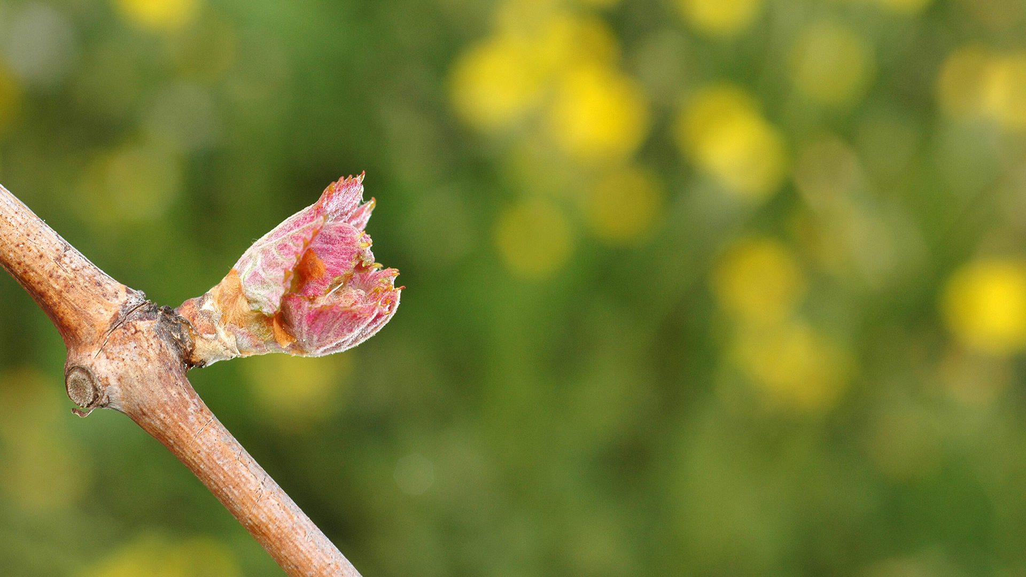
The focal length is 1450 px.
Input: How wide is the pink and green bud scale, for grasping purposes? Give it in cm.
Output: 1.3
